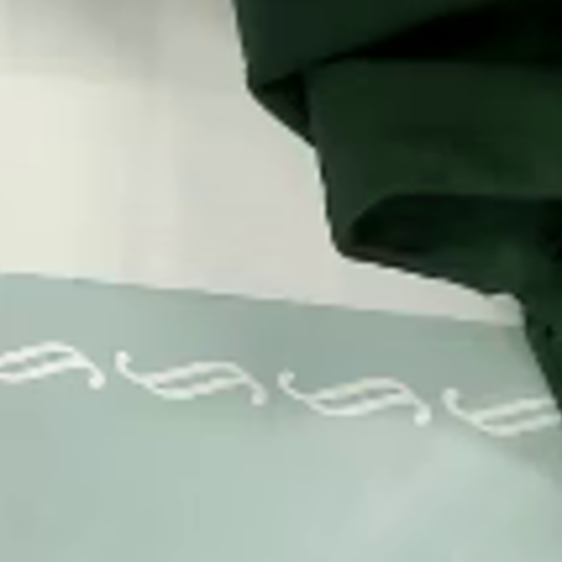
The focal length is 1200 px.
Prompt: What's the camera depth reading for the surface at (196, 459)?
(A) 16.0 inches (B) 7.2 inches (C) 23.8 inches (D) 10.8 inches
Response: (D) 10.8 inches

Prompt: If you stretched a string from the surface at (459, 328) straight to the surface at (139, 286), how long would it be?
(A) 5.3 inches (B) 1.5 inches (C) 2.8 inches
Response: (C) 2.8 inches

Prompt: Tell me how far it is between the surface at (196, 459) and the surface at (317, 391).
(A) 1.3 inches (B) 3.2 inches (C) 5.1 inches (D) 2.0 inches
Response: (A) 1.3 inches

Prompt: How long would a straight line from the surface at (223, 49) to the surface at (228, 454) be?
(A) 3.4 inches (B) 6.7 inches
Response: (A) 3.4 inches

